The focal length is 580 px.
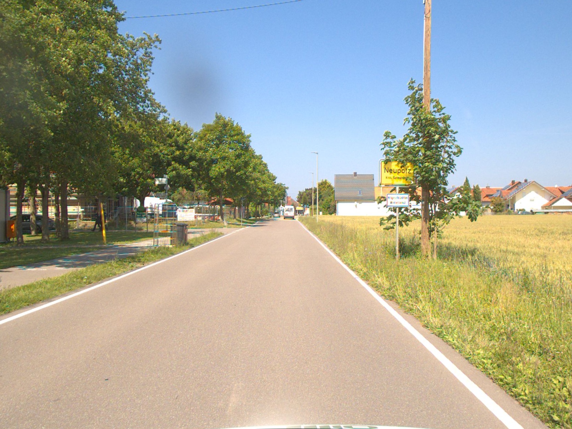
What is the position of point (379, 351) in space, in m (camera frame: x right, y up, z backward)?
(1.03, -1.45, -6.38)

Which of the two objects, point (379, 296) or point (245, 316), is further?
point (379, 296)

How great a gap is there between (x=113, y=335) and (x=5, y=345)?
3.99 ft

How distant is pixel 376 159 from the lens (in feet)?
49.4

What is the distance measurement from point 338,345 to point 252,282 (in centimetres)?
620

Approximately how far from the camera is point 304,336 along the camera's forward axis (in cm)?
718

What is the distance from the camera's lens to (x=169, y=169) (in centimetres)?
5228

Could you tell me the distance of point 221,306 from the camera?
9.53m

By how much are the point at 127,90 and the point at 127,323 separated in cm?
3026

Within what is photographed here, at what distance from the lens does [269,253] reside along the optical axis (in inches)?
851

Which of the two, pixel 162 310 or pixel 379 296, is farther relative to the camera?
pixel 379 296

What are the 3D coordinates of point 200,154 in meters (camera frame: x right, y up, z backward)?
(-7.94, 5.29, -53.65)

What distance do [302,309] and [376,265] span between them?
15.0ft

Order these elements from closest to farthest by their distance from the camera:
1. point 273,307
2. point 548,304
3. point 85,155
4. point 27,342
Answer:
1. point 27,342
2. point 548,304
3. point 273,307
4. point 85,155

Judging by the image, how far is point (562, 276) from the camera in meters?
9.09

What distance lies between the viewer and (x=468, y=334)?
694cm

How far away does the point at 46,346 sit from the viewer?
21.7 ft

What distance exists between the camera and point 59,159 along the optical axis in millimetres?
29491

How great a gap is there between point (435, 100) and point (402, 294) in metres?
6.58

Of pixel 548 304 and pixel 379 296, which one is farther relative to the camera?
pixel 379 296

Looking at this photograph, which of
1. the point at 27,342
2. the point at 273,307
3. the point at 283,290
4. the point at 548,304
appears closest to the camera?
the point at 27,342

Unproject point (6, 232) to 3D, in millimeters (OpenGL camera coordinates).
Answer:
(-15911, -984, -33393)

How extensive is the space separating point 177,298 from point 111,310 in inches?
60.0
